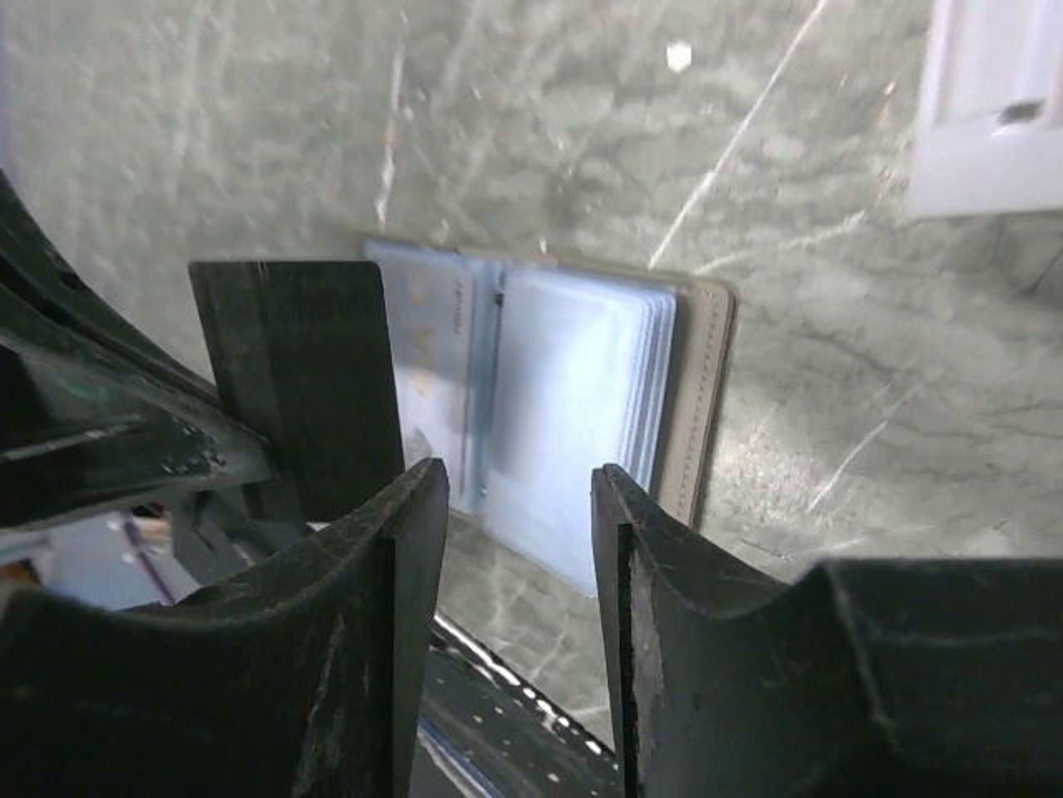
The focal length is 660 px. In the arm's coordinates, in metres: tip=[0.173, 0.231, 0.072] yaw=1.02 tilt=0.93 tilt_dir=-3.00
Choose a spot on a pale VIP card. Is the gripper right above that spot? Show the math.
Pale VIP card: at (429, 300)
Going straight down, the gripper lands at: (648, 425)
Error right in the image ≈ -0.095 m
Error up in the image ≈ 0.031 m
Image right, in the arm's axes = (cos(yaw), sin(yaw)) = (cos(1.02), sin(1.02)) = (0.523, 0.852)
Image up, in the arm's axes = (-sin(yaw), cos(yaw)) = (-0.852, 0.523)
Move = error right × image right + error up × image up = -0.095 × (0.523, 0.852) + 0.031 × (-0.852, 0.523) = (-0.076, -0.065) m
New position = tip + move = (0.173, 0.231) + (-0.076, -0.065) = (0.097, 0.166) m
Distance to move = √((-0.076)² + (-0.065)²) = 0.100 m
Lined up (within 0.02 m)? 0.100 ≥ 0.02, so no
